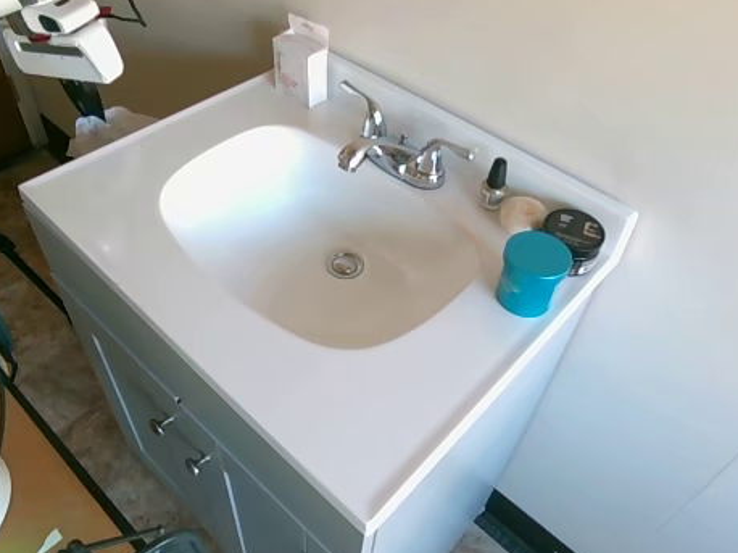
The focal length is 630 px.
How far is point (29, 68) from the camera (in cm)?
94.6
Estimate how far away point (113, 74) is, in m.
0.878
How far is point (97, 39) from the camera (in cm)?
84.9
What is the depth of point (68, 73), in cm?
90.6
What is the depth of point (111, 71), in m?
0.874
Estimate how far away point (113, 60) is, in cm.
87.3
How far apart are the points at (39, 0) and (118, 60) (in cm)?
13.5
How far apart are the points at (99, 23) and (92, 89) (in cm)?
12.1
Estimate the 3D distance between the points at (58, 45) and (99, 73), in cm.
7.2
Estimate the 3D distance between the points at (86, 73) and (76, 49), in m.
0.035
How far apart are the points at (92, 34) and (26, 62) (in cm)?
16.5
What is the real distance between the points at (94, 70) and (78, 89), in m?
0.082
